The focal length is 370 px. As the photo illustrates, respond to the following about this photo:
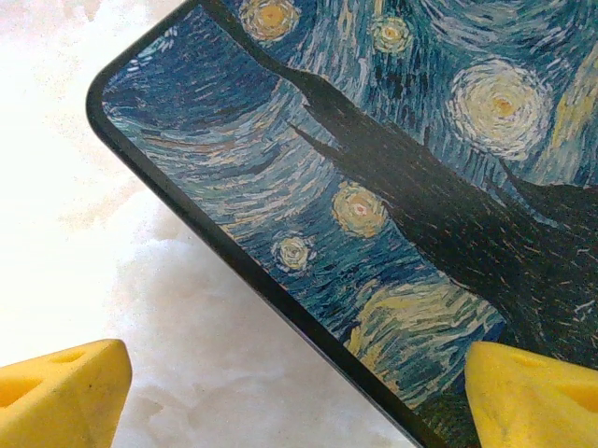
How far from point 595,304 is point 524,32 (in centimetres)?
8.3

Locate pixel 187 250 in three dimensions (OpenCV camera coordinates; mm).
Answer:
(-51, 11, 178)

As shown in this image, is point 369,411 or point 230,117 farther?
point 369,411

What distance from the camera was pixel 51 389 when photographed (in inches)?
2.64

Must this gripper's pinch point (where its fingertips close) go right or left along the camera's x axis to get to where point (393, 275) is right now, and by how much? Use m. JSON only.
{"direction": "right", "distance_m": 0.026}

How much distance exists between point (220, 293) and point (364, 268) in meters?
0.097

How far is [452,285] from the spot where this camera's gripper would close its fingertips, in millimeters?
46

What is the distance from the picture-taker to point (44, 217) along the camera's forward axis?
0.578 feet

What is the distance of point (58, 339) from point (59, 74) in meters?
0.133

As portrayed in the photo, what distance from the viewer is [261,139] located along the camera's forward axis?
0.334 feet

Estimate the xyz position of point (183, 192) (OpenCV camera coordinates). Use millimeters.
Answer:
(-29, -9, 98)

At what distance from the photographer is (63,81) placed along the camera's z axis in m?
0.188

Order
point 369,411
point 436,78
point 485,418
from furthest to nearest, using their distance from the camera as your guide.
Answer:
1. point 369,411
2. point 436,78
3. point 485,418

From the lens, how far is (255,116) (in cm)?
10.3

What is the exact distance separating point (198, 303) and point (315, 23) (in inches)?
5.04

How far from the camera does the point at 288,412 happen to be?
0.169 metres

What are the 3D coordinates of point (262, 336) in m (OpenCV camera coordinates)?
(-0.015, 0.052, 0.174)

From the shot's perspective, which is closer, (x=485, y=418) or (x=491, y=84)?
(x=485, y=418)

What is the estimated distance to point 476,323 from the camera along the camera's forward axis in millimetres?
97

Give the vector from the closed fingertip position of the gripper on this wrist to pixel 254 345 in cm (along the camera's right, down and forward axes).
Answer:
(-1.9, 2.2, 7.9)

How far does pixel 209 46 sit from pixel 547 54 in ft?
0.334

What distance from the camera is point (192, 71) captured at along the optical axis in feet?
0.340

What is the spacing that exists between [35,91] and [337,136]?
0.566 feet

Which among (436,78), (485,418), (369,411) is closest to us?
(485,418)

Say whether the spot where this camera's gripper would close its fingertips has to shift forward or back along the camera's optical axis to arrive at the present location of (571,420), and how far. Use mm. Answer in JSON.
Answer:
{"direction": "back", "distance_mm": 34}

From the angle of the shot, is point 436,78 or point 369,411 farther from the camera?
point 369,411

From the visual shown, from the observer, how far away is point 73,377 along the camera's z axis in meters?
0.073
